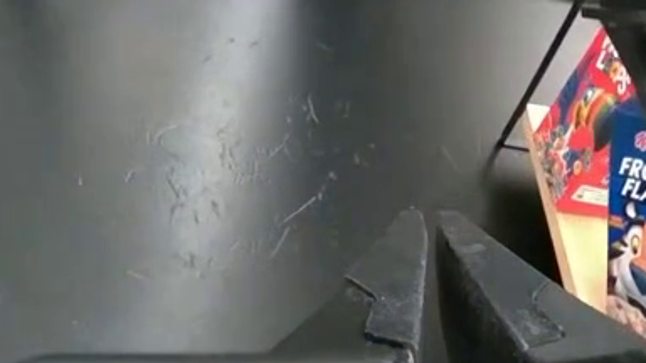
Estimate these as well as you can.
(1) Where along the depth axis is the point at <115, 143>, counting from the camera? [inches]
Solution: Somewhere near 15.1 inches.
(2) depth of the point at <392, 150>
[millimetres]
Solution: Its depth is about 422 millimetres.
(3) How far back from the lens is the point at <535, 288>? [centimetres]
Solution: It's about 7.2 centimetres away.
